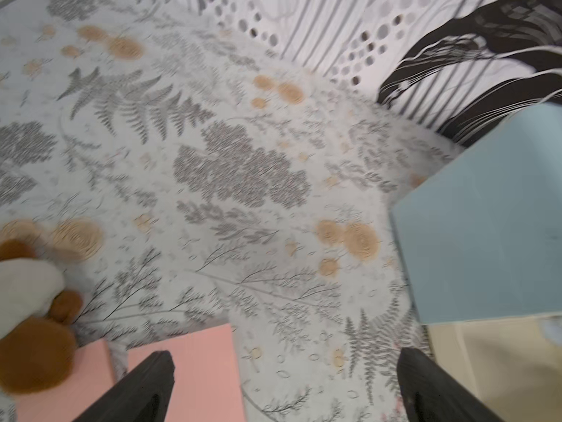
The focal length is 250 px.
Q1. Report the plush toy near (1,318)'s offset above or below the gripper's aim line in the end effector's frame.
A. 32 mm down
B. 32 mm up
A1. A

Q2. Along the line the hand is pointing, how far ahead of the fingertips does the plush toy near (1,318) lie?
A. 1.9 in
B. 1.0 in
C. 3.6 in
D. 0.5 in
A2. A

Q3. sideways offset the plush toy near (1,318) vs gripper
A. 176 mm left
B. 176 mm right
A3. A

